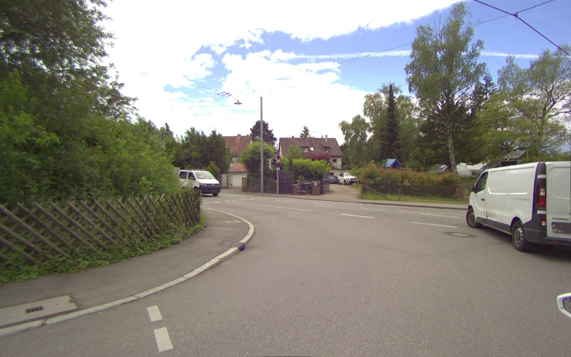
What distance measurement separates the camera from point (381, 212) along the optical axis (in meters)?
12.8

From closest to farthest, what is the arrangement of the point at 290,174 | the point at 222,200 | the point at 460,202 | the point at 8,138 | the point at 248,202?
the point at 8,138
the point at 248,202
the point at 222,200
the point at 460,202
the point at 290,174

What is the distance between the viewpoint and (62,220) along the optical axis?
15.4 feet

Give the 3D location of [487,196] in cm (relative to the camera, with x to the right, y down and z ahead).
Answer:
(574, 43, 842)

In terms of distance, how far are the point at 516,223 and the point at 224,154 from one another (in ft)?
111

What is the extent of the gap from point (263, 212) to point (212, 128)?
86.9 feet

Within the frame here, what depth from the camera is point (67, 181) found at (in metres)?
6.12

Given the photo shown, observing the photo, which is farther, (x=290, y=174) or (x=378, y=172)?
(x=290, y=174)

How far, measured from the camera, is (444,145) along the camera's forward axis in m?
29.7

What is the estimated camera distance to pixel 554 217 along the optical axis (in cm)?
568

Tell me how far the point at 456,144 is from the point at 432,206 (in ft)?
59.2

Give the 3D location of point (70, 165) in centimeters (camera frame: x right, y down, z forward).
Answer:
(-437, -29, 588)

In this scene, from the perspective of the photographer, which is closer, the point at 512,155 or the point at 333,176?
the point at 512,155

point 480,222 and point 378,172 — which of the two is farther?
point 378,172

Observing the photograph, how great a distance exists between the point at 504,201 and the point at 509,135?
3214cm

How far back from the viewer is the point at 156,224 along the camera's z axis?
21.3ft

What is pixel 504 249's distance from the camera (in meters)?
6.58

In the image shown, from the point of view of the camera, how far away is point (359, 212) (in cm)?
1272

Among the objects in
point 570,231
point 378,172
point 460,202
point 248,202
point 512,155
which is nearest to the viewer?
point 570,231

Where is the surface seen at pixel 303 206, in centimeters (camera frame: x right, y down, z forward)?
(79, 126, 1491)

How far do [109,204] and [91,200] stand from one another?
0.33 meters

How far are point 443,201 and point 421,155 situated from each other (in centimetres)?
1442

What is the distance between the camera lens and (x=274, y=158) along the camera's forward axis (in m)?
25.5
